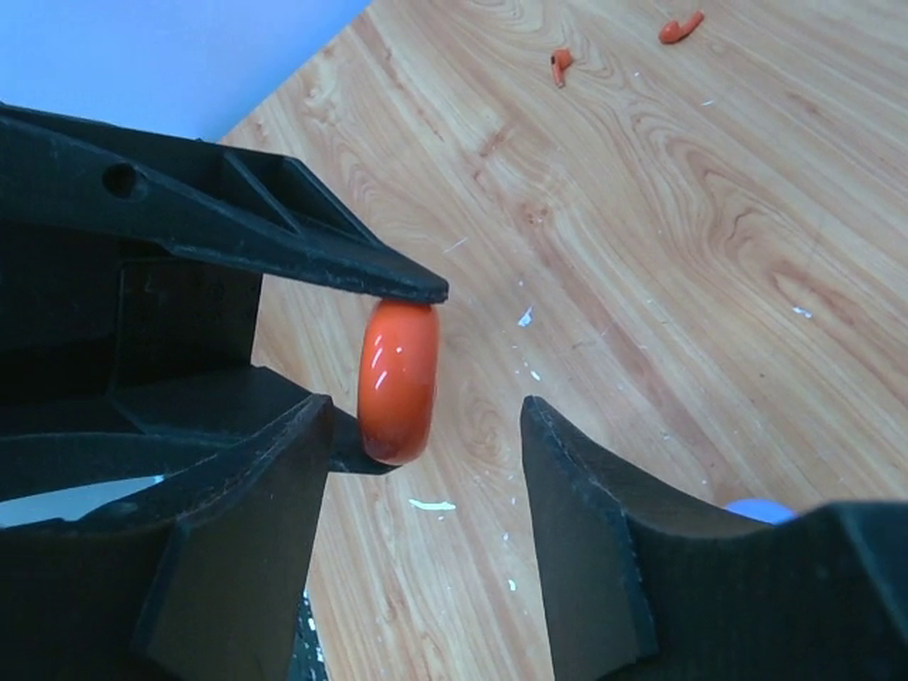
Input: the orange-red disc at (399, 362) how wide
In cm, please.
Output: 2.0 centimeters
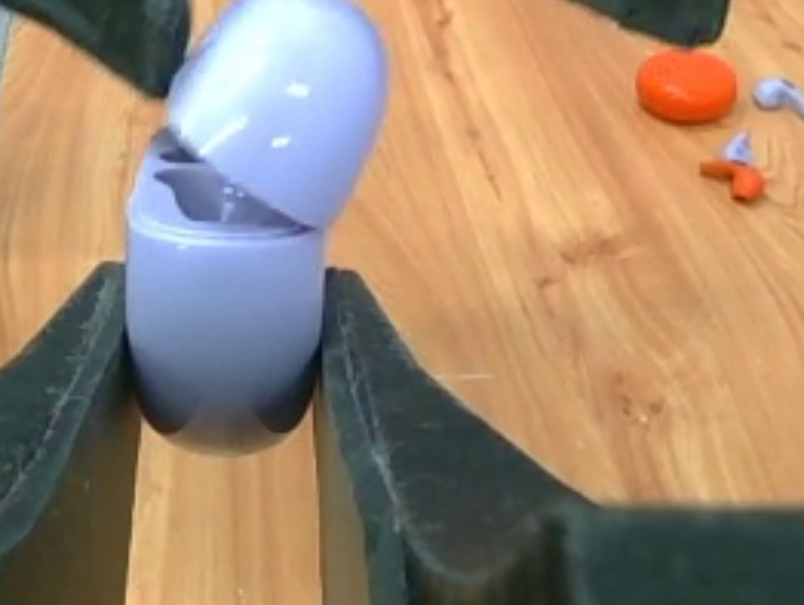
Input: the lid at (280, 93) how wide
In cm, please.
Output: 2.0 centimeters
